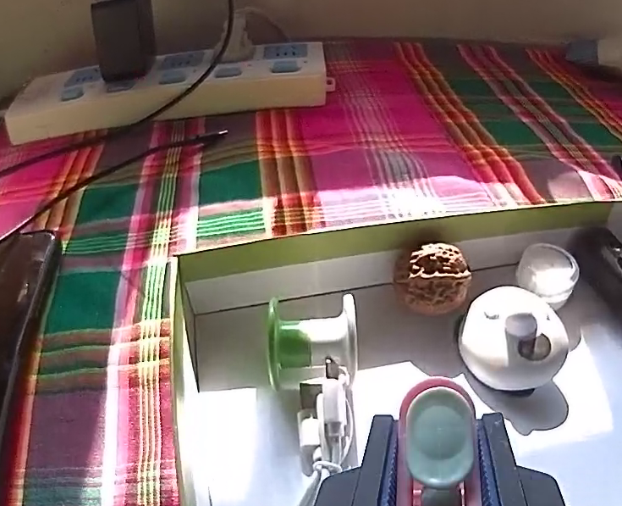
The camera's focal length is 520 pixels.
depth from camera for the black charger at column 123, row 33
340 mm
Relative to the camera, is point column 583, row 243 farther off than the green-and-white spool at column 310, row 343?
Yes
I want to know how far the walnut at column 433, row 276 is from the camera.
200 mm
Along the camera's depth axis, how much farther is point column 114, row 273 than point column 75, row 358?
39 mm
Is point column 236, row 52 farther from the camera than point column 259, row 152?
Yes
